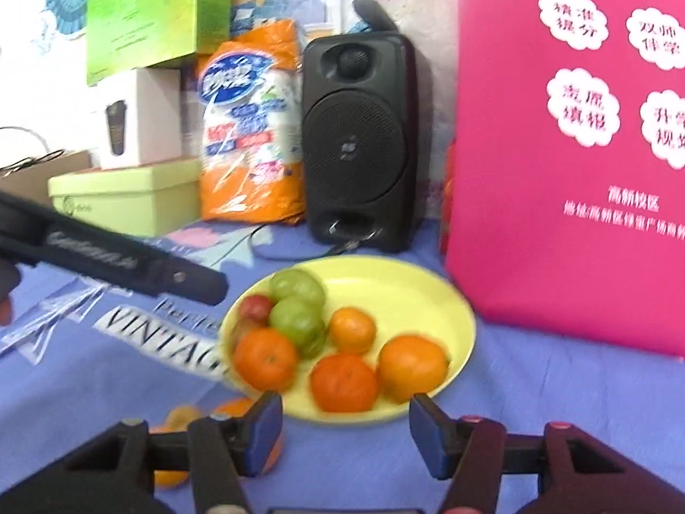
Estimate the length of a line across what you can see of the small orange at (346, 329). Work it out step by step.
Actual size ≈ 3.3 cm
Edge pixels: (328, 327), (376, 333)
Size in the image = √((376 - 328)² + (333 - 327)²) = 48 px
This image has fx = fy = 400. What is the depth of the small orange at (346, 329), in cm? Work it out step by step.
Depth = focal length · actual size / size in the image = 400 · 3.3 / 48 = 27.5 cm
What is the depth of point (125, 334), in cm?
31.0
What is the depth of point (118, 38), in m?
0.455
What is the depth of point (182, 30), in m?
0.414
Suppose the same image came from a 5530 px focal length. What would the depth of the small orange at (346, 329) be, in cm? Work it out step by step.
Depth = focal length · actual size / size in the image = 5530 · 3.3 / 48 = 380.2 cm
